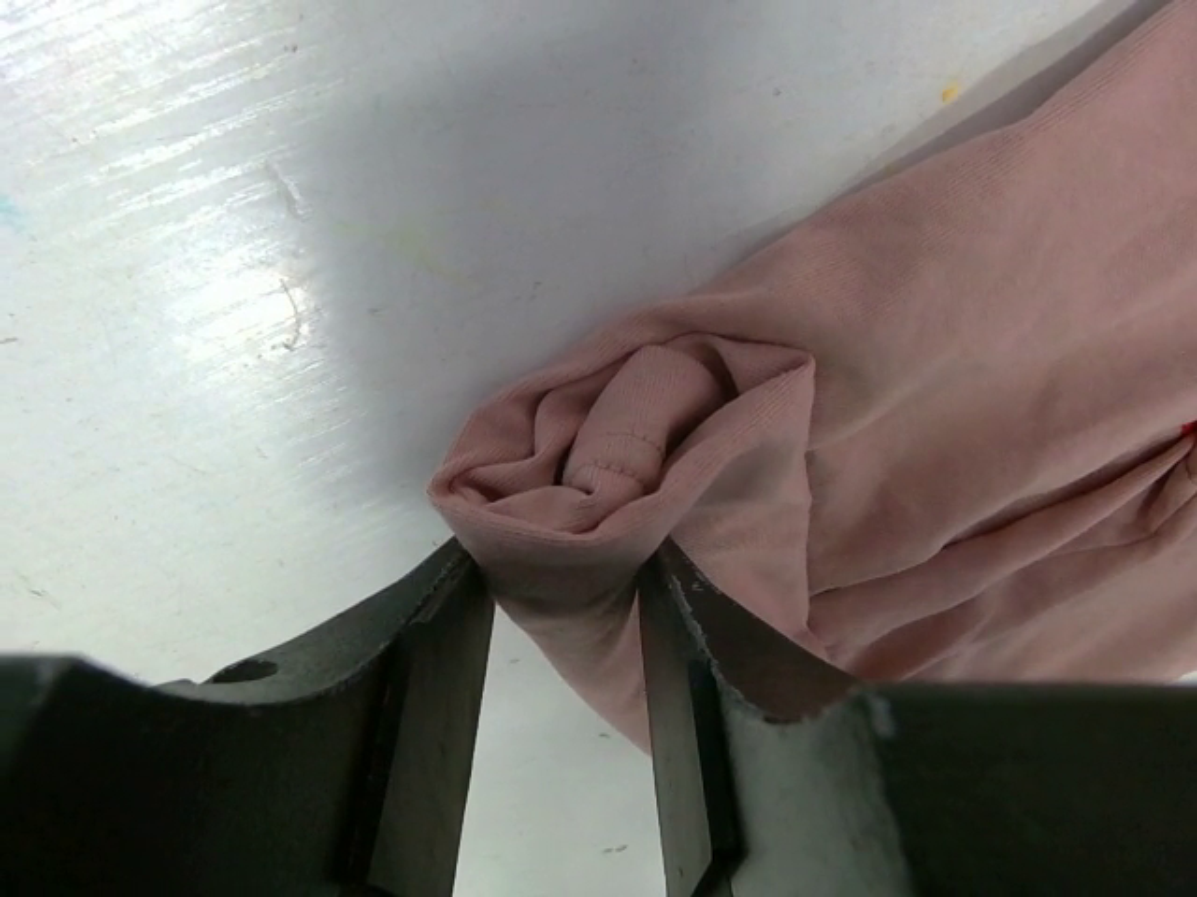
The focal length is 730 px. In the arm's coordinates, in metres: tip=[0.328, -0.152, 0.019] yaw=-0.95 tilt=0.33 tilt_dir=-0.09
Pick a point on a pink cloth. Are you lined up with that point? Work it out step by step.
Pink cloth: pixel (904, 430)
Going straight down, the gripper lands at: (566, 540)
Gap right in the picture ≈ 0.077 m
Gap up in the picture ≈ 0.011 m
Picture right, in the arm's axes = (cos(yaw), sin(yaw)) = (cos(-0.95), sin(-0.95)) = (0.582, -0.813)
Picture up, in the arm's axes = (-sin(yaw), cos(yaw)) = (0.813, 0.582)
Move = gap right · picture right + gap up · picture up = 0.077 · (0.582, -0.813) + 0.011 · (0.813, 0.582) = (0.054, -0.056) m
Target = tip + move = (0.328, -0.152) + (0.054, -0.056) = (0.382, -0.208) m
Length of the move = √(0.054² + (-0.056)²) = 0.078 m
Lined up (within 0.02 m)? 0.078 ≥ 0.02, so no
